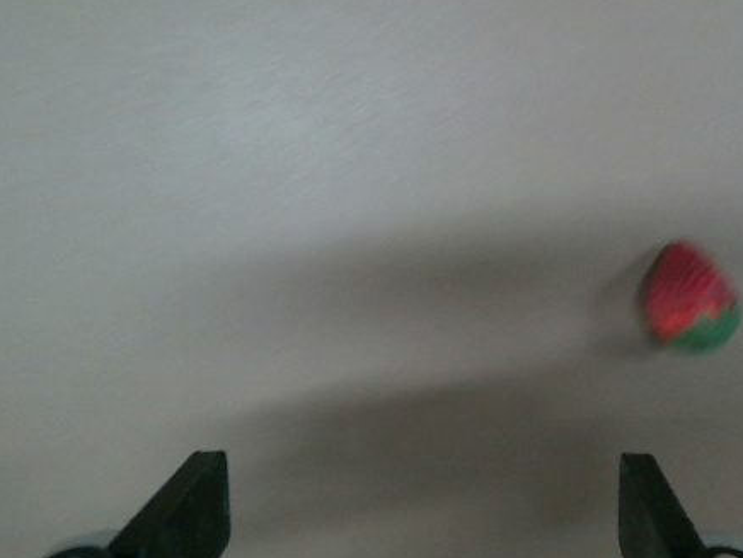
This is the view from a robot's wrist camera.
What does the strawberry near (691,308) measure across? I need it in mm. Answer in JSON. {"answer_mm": 36}
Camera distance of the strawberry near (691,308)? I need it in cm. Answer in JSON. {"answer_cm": 22.9}
